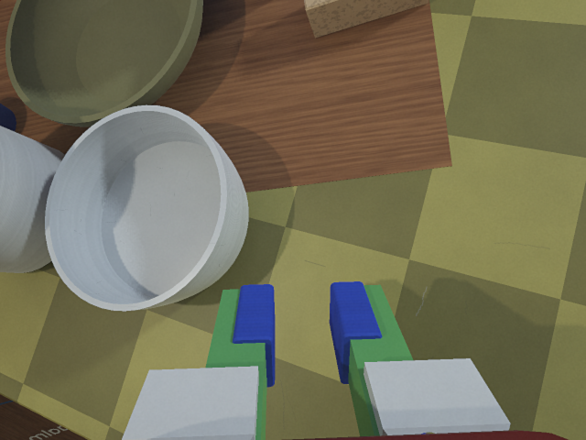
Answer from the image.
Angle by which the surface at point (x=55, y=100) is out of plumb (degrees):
42°
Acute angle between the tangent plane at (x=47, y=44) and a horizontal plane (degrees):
43°
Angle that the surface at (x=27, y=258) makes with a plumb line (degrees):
0°
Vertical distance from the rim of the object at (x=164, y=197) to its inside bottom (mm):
29 mm
